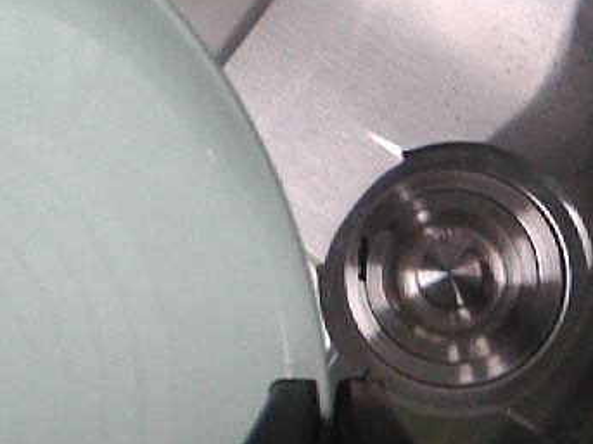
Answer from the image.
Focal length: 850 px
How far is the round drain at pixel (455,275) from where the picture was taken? 437 millimeters
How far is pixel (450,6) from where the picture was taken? 471 millimeters
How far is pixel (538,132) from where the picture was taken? 442 millimeters
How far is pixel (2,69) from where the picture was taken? 157 millimeters
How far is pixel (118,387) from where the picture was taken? 147 millimeters
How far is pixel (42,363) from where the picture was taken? 153 millimeters
